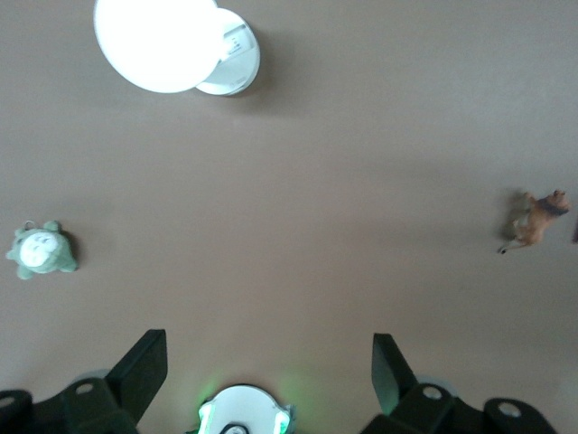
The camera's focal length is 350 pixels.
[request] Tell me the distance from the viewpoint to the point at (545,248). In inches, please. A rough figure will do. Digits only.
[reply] 24
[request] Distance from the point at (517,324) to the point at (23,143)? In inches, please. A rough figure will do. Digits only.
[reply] 37
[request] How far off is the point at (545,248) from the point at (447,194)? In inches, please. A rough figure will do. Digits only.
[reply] 8
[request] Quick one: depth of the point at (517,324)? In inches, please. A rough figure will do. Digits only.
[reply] 26
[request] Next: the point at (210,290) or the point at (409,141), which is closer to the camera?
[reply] point at (409,141)
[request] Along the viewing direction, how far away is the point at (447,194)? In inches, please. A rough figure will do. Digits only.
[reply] 23
